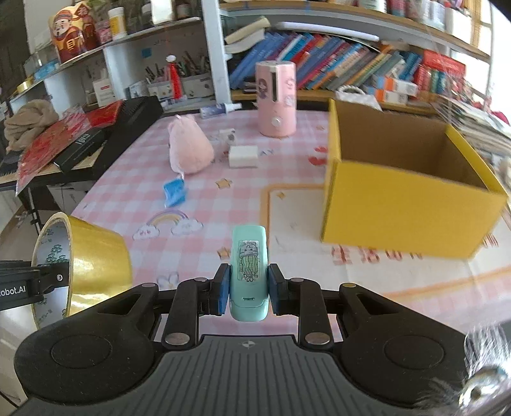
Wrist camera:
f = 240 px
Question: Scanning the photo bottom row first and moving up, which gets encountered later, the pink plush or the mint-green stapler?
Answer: the pink plush

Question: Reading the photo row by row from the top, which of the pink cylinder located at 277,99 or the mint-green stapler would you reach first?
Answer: the pink cylinder

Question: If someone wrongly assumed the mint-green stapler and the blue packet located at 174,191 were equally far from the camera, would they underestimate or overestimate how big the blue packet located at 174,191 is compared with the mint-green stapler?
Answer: underestimate

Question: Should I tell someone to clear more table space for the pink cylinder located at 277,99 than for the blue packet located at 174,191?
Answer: yes

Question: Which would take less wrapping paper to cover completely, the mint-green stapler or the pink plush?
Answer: the mint-green stapler

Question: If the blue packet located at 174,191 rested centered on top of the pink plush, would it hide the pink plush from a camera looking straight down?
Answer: no

